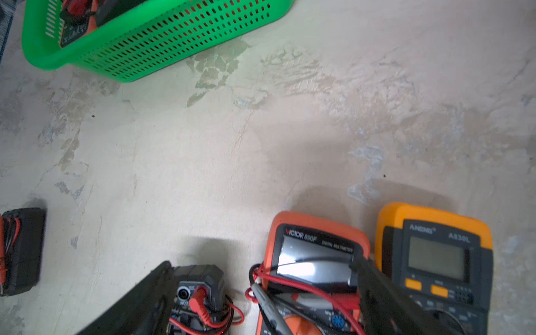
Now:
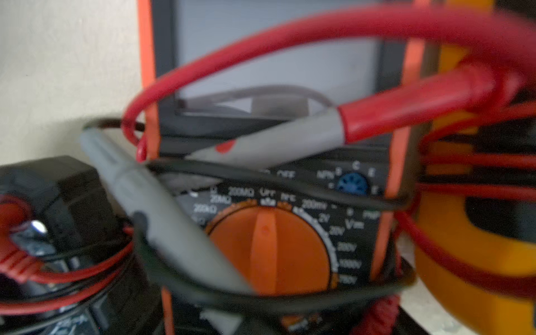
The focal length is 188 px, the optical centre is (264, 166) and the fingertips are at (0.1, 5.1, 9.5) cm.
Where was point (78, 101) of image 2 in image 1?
[214, 230]
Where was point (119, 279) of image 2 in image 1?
[225, 331]
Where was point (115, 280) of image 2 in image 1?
[225, 331]
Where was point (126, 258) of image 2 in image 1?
[228, 320]
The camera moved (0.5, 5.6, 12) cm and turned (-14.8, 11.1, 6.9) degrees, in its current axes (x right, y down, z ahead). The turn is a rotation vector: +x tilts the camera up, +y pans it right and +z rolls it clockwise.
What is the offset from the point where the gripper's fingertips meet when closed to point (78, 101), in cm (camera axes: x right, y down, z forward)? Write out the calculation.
Match in image 1: (214, 230)
Lens distortion: small
Without the rotation = (214, 230) rotated by (14.8, -11.1, -6.9) degrees = (182, 189)
Disparity in x = 182 − 78 = 104 px
Pixels from centre = 182 − 264 = -82 px
Depth = (focal length × move right − pixels from centre × move ahead) ÷ disparity = (188 × 0.5 − (-82) × 12) ÷ 104 = (94 − (-984)) ÷ 104 = 1078 ÷ 104 = 10.4 cm
Right of the camera ≈ -10.3 cm
Down from the camera ≈ -3.4 cm
From the fingertips = (right, down, depth) − fingertips = (-10.3, -3.4, 10.4) − (0.1, 5.1, 9.5) = (-10.4, -8.5, 0.9) cm
Between the fingers? no
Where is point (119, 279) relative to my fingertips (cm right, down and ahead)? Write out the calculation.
Match in image 1: (225, 331)
Lens distortion: small
Without the rotation = (225, 331) rotated by (14.8, -11.1, -6.9) degrees = (211, 270)
Disparity in x = 211 − 119 = 92 px
Pixels from centre = 211 − 264 = -53 px
Depth = (focal length × move right − pixels from centre × move ahead) ÷ disparity = (188 × 0.5 − (-53) × 12) ÷ 92 = (94 − (-636)) ÷ 92 = 730 ÷ 92 = 7.9 cm
Right of the camera ≈ -6.1 cm
Down from the camera ≈ 4.5 cm
From the fingertips = (right, down, depth) − fingertips = (-6.1, 4.5, 7.9) − (0.1, 5.1, 9.5) = (-6.2, -0.6, -1.6) cm
Between the fingers? no
